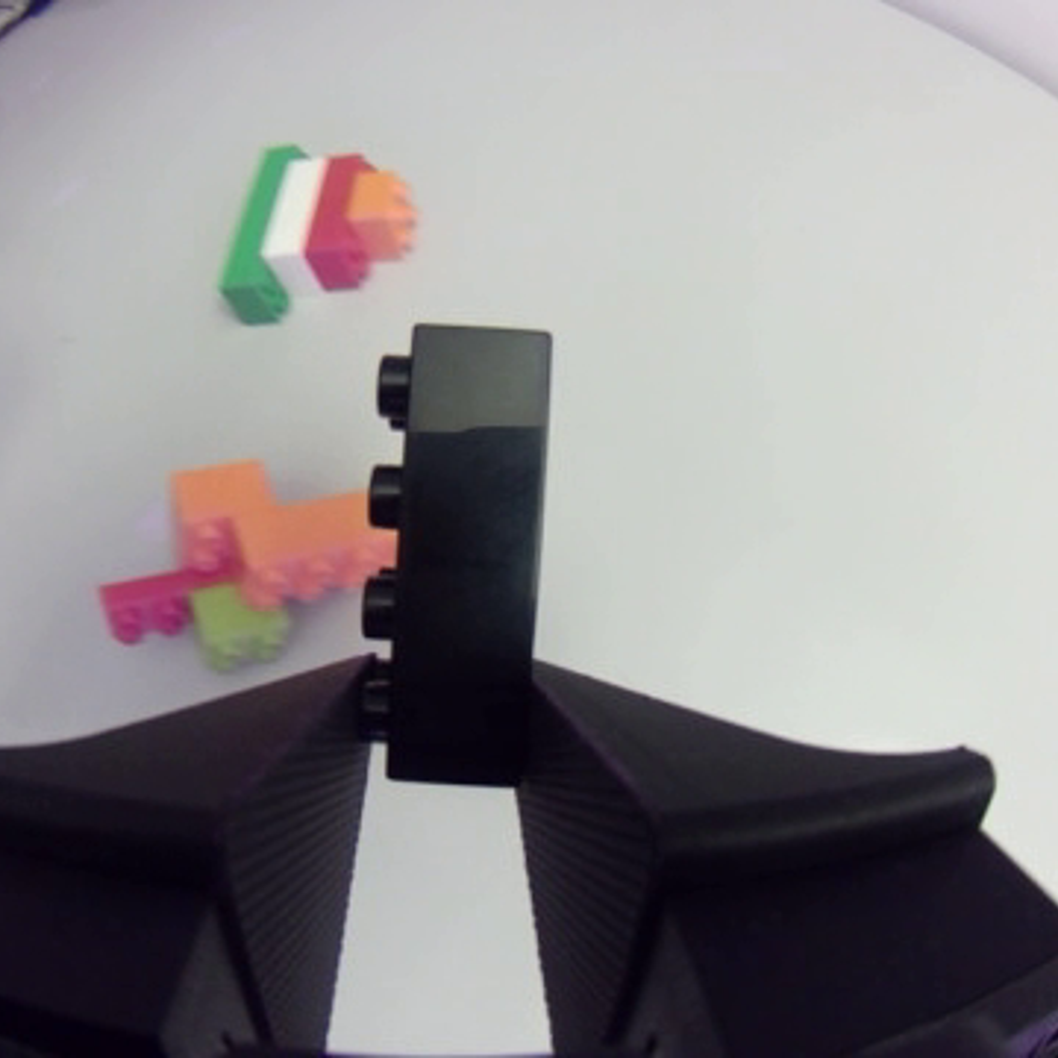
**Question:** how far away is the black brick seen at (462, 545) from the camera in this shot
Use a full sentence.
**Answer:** Seen from the camera, the black brick seen at (462, 545) lies at a depth of 0.103 meters.

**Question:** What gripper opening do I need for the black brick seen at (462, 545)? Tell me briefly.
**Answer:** The black brick seen at (462, 545) measures 0.022 meters across.

